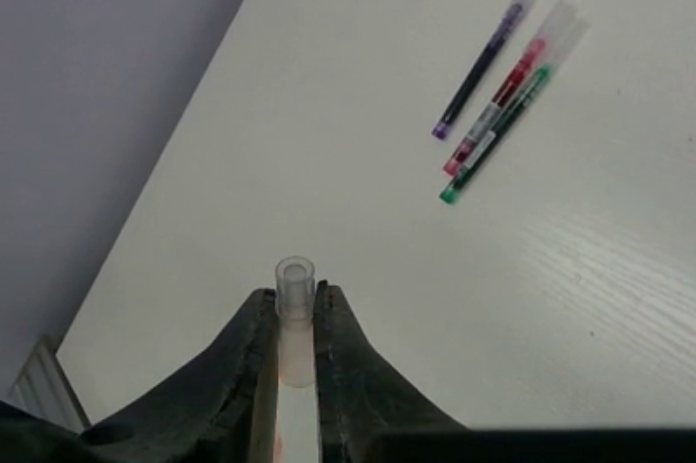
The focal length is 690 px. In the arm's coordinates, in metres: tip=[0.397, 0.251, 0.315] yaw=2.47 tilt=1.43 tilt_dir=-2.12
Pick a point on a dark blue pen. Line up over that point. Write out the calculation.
Dark blue pen: pixel (474, 82)
Spot straight below the gripper: (299, 300)
Error right in the picture ≈ -0.076 m, ignoring height (the point only appears right of the landing spot because of the viewpoint)
Error up in the picture ≈ 0.269 m
Picture right, in the arm's axes = (cos(yaw), sin(yaw)) = (cos(2.47), sin(2.47)) = (-0.783, 0.622)
Picture up, in the arm's axes = (-sin(yaw), cos(yaw)) = (-0.622, -0.783)
Move = error right × picture right + error up × picture up = -0.076 × (-0.783, 0.622) + 0.269 × (-0.622, -0.783) = (-0.108, -0.258) m
Goal = tip + move = (0.397, 0.251) + (-0.108, -0.258) = (0.289, -0.007) m
Distance to move = √((-0.108)² + (-0.258)²) = 0.280 m
Lined up already (within 0.02 m)? 0.280 ≥ 0.02, so no
